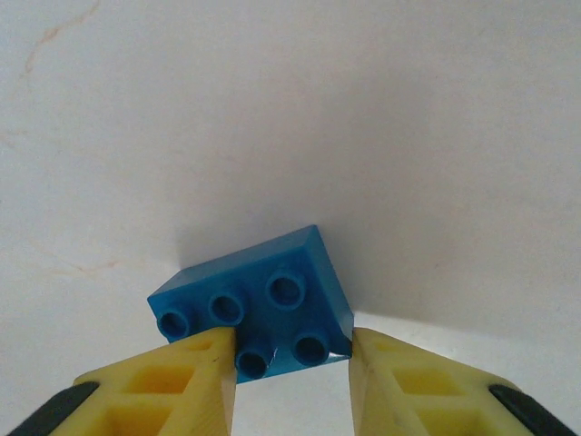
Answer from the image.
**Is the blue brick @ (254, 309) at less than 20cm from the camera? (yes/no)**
yes

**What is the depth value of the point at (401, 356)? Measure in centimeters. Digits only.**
7.5

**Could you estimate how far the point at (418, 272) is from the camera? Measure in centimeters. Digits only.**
9.9

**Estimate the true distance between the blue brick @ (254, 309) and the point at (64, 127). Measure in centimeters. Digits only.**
8.2

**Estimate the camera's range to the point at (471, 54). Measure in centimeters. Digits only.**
8.3

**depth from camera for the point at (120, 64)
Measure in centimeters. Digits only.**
10.1

